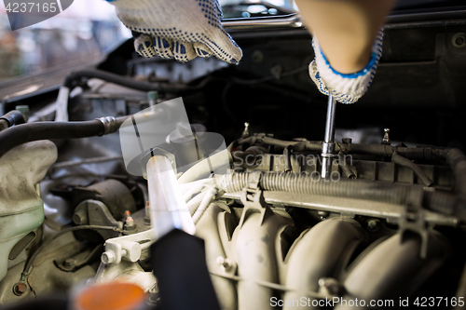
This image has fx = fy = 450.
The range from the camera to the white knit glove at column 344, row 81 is 61.4 centimetres.
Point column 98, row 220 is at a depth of 98.7 centimetres.
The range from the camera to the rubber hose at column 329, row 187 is 66.4 centimetres.
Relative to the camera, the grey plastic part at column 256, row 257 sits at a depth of 66.4 centimetres.
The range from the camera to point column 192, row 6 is 74.0 centimetres.
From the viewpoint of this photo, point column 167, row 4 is 71.1 centimetres away.
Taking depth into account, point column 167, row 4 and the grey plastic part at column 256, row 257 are 41.4 centimetres apart.
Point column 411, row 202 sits 61.0 centimetres from the camera.
